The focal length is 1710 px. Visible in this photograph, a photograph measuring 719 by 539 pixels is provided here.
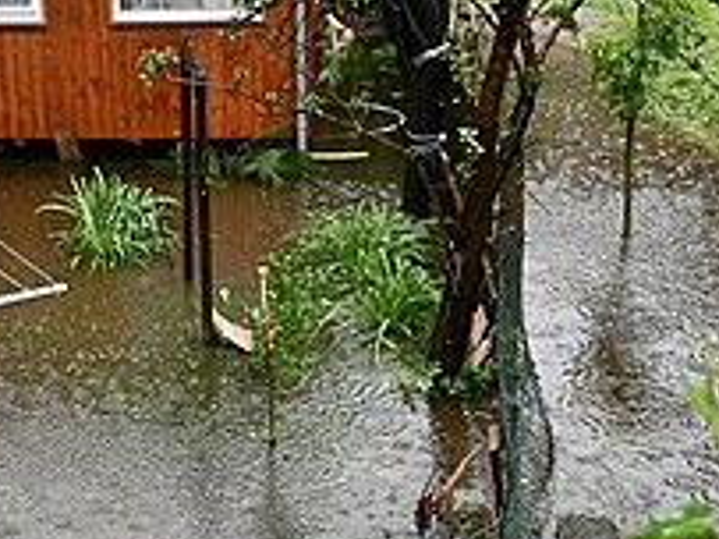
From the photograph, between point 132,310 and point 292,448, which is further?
point 132,310

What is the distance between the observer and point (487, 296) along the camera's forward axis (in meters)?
8.74

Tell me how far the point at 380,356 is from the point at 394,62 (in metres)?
5.93

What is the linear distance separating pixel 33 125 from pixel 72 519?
5.57 m

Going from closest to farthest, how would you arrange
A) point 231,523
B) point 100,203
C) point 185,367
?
1. point 231,523
2. point 185,367
3. point 100,203

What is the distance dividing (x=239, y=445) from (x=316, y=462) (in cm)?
41

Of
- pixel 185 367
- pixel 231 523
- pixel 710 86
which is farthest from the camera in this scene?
pixel 710 86

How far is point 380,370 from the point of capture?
9038 mm

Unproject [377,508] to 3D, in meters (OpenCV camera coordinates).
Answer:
(0.07, 1.05, 7.59)

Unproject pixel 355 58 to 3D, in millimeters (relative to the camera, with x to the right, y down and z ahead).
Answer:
(-40, -1795, 14711)

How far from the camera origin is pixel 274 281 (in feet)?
30.6

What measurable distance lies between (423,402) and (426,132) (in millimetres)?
1524

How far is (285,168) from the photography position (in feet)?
39.8

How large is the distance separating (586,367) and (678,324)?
82cm

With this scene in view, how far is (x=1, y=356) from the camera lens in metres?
9.27

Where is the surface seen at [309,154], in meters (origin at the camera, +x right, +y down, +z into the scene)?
(-0.36, -0.83, 12.39)

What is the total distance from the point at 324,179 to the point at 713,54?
4.70 meters

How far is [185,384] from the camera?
29.1ft

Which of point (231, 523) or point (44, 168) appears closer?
point (231, 523)

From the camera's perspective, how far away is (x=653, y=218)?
37.7 feet

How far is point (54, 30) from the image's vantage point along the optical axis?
1220 cm

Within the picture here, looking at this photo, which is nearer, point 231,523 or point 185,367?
point 231,523

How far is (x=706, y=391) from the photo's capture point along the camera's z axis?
1.59 m
